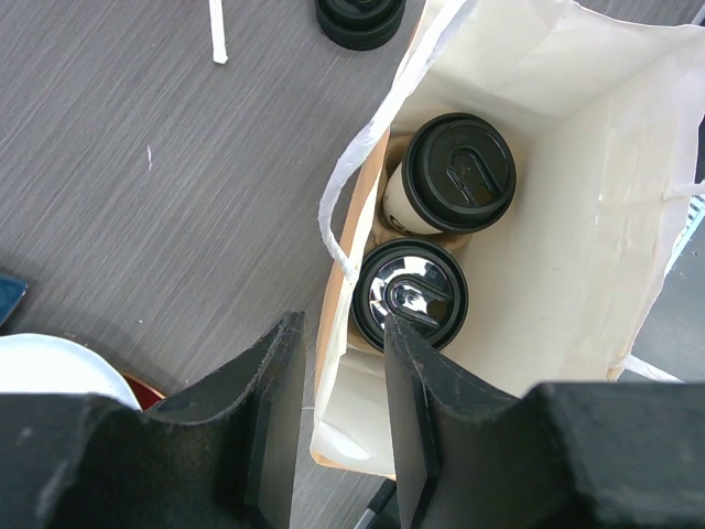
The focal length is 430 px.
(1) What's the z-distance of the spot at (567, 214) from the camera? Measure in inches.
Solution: That's 9.9 in.
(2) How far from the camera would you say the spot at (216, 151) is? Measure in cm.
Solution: Estimated at 42.5 cm.
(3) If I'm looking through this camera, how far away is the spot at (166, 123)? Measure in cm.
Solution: Maybe 42.2 cm.
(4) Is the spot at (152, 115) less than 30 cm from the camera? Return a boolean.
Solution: false
